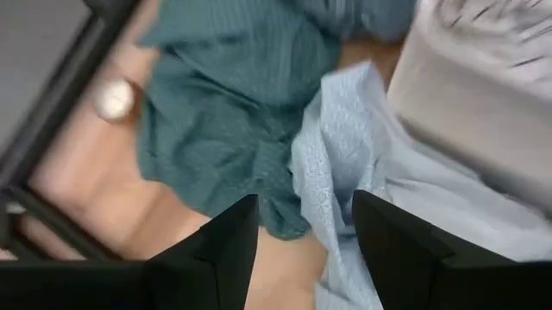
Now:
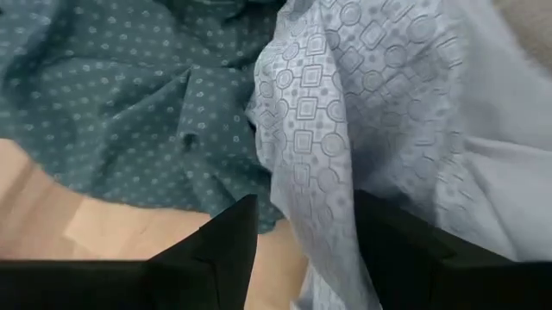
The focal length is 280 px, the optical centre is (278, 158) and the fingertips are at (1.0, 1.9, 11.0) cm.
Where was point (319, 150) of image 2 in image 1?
[318, 185]
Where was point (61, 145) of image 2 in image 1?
[190, 184]
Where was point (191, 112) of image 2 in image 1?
[259, 166]
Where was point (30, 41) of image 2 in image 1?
[183, 133]
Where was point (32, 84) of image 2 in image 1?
[181, 154]
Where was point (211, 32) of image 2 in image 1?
[268, 122]
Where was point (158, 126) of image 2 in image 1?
[241, 174]
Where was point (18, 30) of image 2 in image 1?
[178, 128]
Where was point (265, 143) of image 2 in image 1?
[297, 182]
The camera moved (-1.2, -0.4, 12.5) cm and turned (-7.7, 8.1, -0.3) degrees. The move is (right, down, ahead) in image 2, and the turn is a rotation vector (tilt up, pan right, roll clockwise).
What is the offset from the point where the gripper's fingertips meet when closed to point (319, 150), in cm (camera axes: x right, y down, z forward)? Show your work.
In image 1: (318, 185)
Lens distortion: small
Without the rotation = (318, 185) rotated by (7.7, -8.1, 0.3) degrees = (278, 147)
Shift in x = 278 - 319 = -41 px
Pixels from centre = 278 - 278 = 0 px
Depth = (focal length · move right - pixels from centre · move ahead) / shift = (280 · (-1.2) - 0 · 12.5) / (-41) = (-336 - 0) / (-41) = -336 / (-41) = 8.2 cm
Right of the camera = (x - centre x) · depth / focal length = (319 - 278) · 8.2 / 280 = 1.2 cm
Down from the camera = (y - centre y) · depth / focal length = (150 - 158) · 8.2 / 280 = -0.2 cm
Offset = (right, down, depth) - fingertips = (1.2, -0.2, 8.2) - (1.0, 1.9, 11.0) = (0.2, -2.1, -2.8) cm
Between the fingers? no
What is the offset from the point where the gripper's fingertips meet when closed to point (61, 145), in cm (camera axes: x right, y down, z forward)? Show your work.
In image 1: (190, 184)
Lens distortion: small
Without the rotation = (190, 184) rotated by (7.7, -8.1, 0.3) degrees = (144, 146)
Shift in x = 144 - 61 = 83 px
Pixels from centre = 144 - 278 = -134 px
Depth = (focal length · move right - pixels from centre · move ahead) / shift = (280 · (-1.2) - (-134) · 12.5) / 83 = (-336 - (-1675)) / 83 = 1339 / 83 = 16.1 cm
Right of the camera = (x - centre x) · depth / focal length = (61 - 278) · 16.1 / 280 = -12.5 cm
Down from the camera = (y - centre y) · depth / focal length = (145 - 158) · 16.1 / 280 = -0.7 cm
Offset = (right, down, depth) - fingertips = (-12.5, -0.7, 16.1) - (1.0, 1.9, 11.0) = (-13.5, -2.6, 5.1) cm
Between the fingers? no
